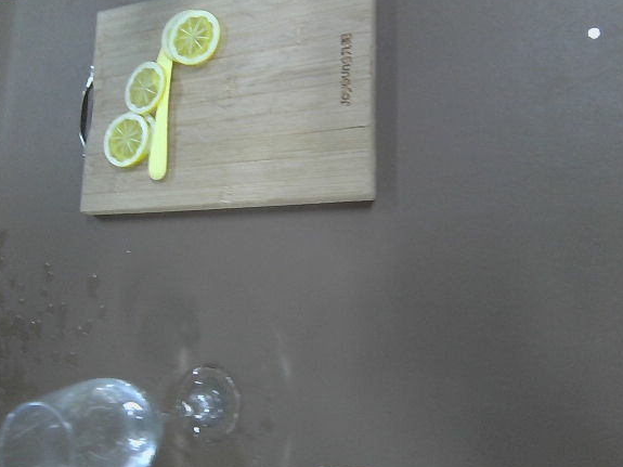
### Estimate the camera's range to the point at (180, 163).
Roughly 51.1 cm from the viewpoint.

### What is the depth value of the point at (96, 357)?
Somewhere near 53.3 cm.

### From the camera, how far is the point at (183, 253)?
The depth is 51.4 cm.

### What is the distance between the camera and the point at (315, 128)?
46.2 cm.

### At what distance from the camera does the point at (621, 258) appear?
Maybe 37.4 cm.

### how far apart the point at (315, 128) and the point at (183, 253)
18.6 cm or so.

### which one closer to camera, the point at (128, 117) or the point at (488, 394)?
The point at (488, 394) is nearer the lens.

